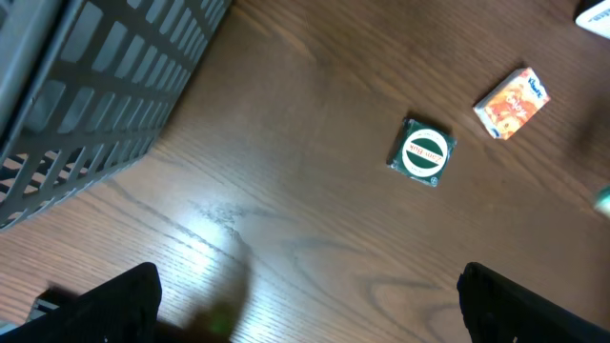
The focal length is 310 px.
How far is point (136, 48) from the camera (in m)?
0.19
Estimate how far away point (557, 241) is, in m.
0.42
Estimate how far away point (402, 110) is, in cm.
38.0
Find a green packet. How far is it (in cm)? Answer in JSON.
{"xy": [424, 149], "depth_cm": 36.2}
